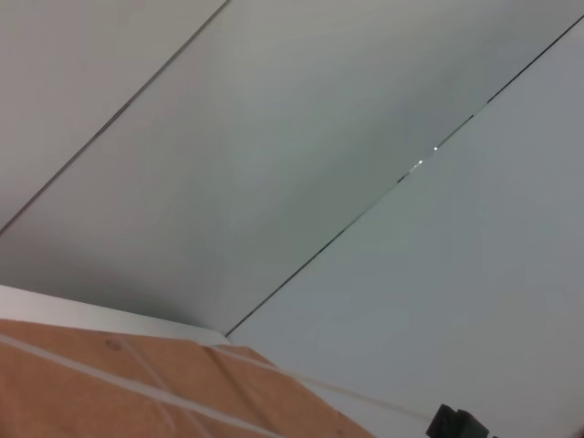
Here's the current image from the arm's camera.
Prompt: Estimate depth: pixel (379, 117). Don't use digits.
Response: seventy-three centimetres

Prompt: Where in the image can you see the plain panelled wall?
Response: (274, 137)

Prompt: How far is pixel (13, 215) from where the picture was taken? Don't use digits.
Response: sixty-one centimetres

